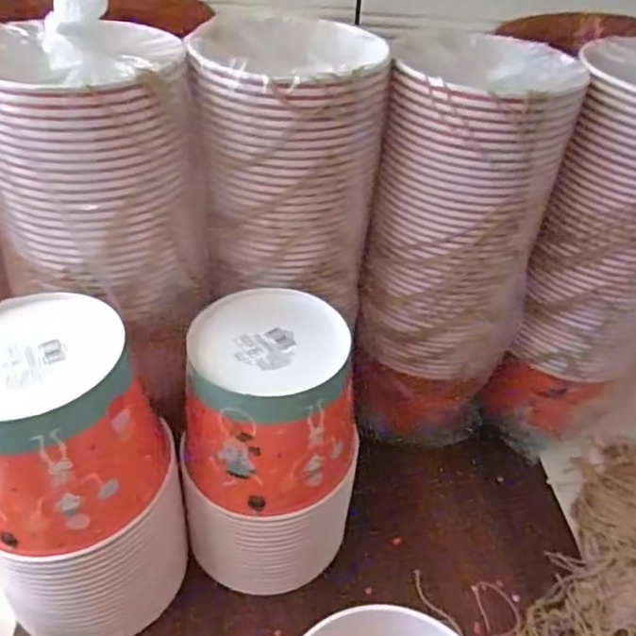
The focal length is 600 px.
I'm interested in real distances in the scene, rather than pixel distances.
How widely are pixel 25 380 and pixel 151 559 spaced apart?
20.2cm

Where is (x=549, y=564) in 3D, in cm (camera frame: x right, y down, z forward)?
(24.2, 25.8, 62.6)

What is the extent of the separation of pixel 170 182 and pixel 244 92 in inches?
3.56

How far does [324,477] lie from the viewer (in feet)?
1.652

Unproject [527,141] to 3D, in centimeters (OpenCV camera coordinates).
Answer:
(16.2, -13.6, 46.1)

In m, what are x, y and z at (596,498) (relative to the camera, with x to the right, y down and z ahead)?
(0.298, 0.193, 0.640)

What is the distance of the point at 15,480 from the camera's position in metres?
0.397

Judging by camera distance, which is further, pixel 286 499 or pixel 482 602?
pixel 482 602

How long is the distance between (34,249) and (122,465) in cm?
18.7

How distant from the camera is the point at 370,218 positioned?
562 mm

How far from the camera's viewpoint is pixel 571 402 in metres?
0.678

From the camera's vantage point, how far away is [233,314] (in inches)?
19.97

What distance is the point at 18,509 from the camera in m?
0.408

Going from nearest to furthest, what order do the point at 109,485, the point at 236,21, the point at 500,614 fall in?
1. the point at 109,485
2. the point at 236,21
3. the point at 500,614

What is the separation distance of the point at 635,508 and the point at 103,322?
1.830 feet

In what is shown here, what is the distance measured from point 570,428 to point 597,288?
0.756 ft

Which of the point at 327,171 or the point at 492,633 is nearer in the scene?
the point at 327,171

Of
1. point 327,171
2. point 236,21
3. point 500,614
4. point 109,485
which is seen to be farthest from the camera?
point 500,614

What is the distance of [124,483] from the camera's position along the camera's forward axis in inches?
17.32

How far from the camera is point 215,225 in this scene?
1.656 feet

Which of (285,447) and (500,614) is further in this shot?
(500,614)

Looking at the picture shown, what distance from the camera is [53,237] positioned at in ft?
1.510

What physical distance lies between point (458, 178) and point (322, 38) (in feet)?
0.595
